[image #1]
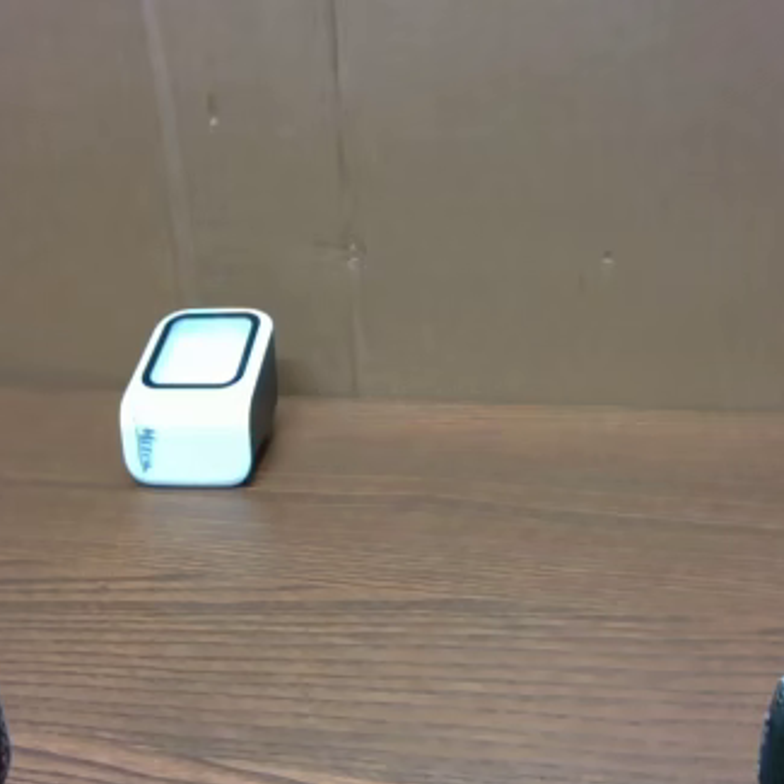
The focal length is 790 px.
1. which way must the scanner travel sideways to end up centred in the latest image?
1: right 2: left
1
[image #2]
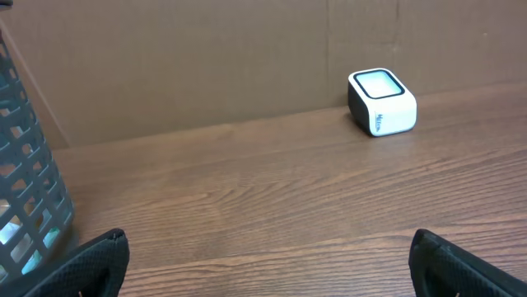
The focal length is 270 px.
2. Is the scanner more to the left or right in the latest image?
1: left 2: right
2
